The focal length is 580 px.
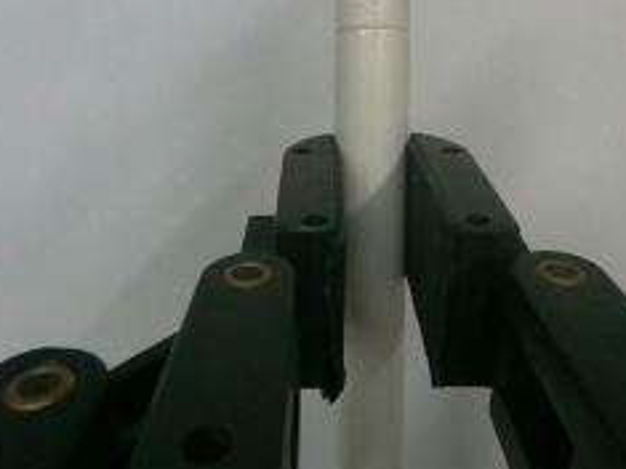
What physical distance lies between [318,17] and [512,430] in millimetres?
123

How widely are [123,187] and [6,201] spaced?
34 millimetres

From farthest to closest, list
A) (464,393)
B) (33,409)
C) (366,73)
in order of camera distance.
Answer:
1. (464,393)
2. (366,73)
3. (33,409)

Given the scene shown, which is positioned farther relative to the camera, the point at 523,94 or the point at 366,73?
the point at 523,94

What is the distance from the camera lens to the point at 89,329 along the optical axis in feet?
0.525

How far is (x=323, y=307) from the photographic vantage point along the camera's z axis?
0.079m

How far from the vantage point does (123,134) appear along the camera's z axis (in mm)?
163

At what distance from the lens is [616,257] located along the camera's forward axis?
0.149 meters

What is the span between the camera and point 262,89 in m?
0.160

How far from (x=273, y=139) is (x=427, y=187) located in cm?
8.0

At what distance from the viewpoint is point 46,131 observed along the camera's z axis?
0.165 metres

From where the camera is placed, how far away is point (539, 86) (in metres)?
0.153

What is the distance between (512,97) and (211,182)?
85mm

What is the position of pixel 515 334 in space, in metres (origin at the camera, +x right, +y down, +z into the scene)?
(0.026, 0.013, 0.074)

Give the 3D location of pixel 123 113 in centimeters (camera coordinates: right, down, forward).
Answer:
(-5.3, -3.4, 16.4)

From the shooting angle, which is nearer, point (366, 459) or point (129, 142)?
point (366, 459)

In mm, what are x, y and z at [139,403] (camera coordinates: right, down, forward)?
(-21, 20, 71)

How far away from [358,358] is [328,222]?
2.9 cm

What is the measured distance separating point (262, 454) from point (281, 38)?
13.3 cm

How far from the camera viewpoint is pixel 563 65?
15.3 cm

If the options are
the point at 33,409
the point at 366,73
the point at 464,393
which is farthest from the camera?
the point at 464,393

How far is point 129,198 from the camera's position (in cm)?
16.2

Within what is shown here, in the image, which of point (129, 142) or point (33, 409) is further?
point (129, 142)
